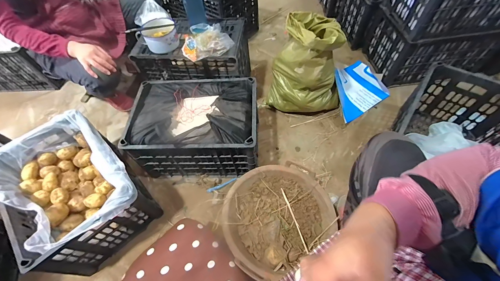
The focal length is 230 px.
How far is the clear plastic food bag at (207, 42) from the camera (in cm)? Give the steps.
Endpoints: (183, 55), (228, 34)
Actual span: about 21.5 cm
Apparent span = sqrt((228 - 183)^2 + (55 - 34)^2) = 50 px
Distance from the camera = focal length * actual span / apparent span = 230 * 21.5 / 50 = 98.9 cm
